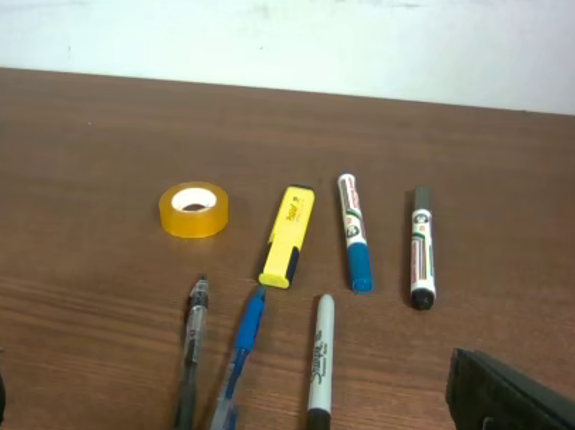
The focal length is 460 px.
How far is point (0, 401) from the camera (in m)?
0.094
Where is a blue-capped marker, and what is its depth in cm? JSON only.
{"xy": [354, 228], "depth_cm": 35.6}
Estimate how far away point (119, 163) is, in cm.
45.7
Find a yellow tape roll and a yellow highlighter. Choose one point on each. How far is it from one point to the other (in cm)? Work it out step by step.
Yellow tape roll: at (194, 200), depth ≈ 38.3 cm
Yellow highlighter: at (292, 221), depth ≈ 36.5 cm
Difference in the image plane ≈ 8.1 cm
Depth difference = 38.3 - 36.5 = 1.8 cm
Total distance = √(difference in the image plane² + depth difference²) = √(8.1² + 1.8²) = 8.3 cm
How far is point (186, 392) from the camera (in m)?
0.257
